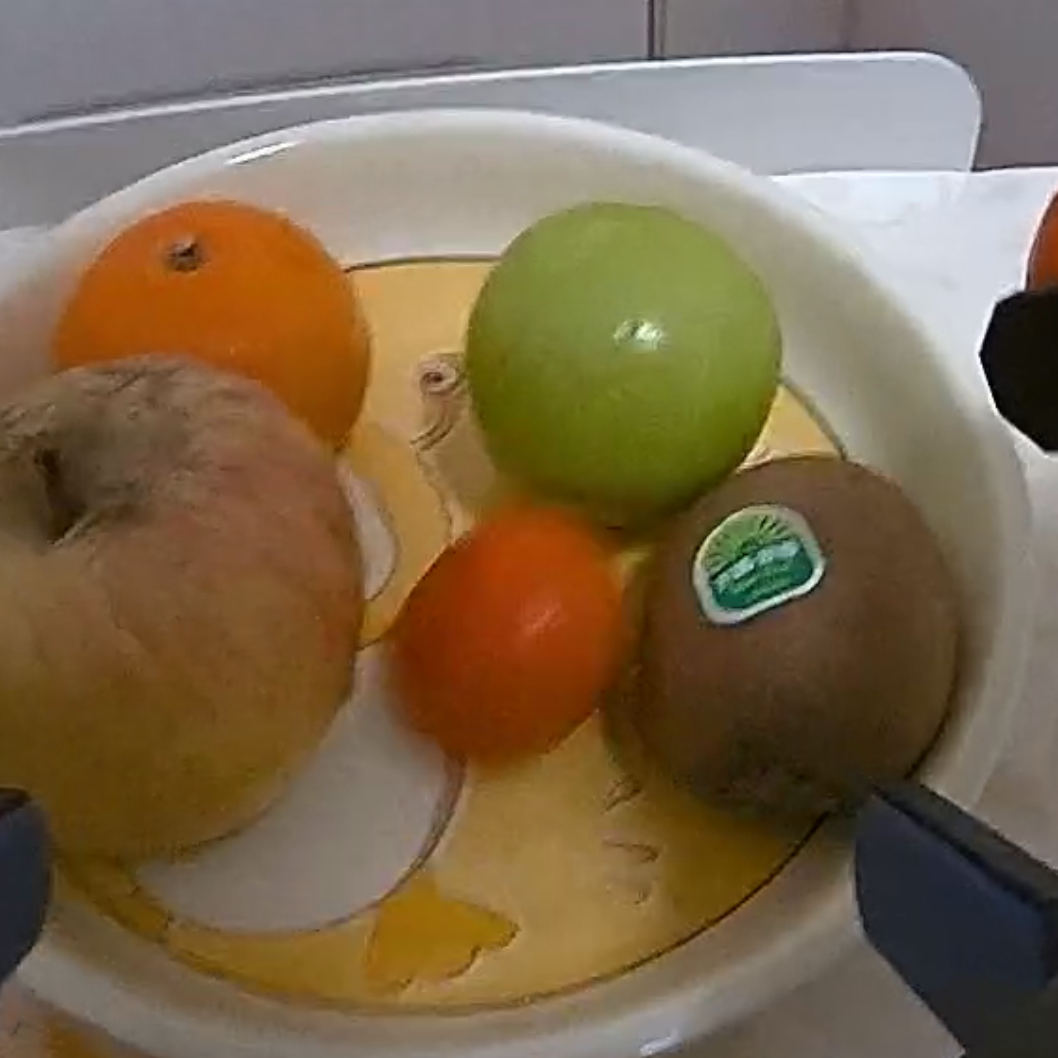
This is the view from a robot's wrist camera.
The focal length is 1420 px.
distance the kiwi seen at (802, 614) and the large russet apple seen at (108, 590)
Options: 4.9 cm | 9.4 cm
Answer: 9.4 cm
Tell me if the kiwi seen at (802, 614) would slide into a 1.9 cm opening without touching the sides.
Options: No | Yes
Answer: No
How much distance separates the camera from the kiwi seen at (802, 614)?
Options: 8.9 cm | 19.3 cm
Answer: 19.3 cm
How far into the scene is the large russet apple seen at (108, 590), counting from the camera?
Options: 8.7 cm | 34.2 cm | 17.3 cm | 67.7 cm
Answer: 17.3 cm
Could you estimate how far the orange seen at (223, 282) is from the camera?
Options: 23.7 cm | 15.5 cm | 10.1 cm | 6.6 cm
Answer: 23.7 cm
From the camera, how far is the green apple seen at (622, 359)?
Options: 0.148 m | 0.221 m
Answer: 0.221 m
